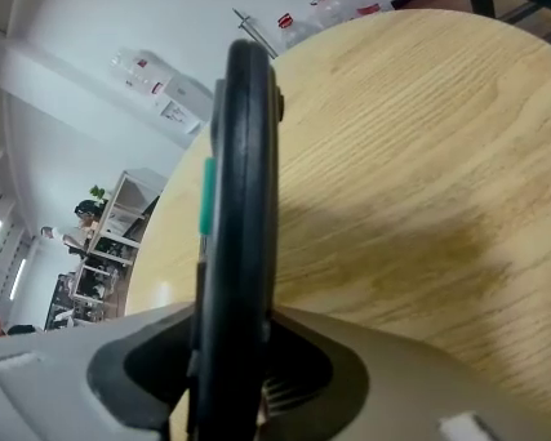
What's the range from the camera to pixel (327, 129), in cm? 15.0 centimeters
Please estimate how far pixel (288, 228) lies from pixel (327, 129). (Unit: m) 0.086 meters
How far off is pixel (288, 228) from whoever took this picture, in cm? 14.0 centimeters
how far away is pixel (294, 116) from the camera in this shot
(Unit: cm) 18.2 centimeters
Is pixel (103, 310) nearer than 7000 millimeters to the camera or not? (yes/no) Yes
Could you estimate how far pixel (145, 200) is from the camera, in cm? 254.7 centimeters
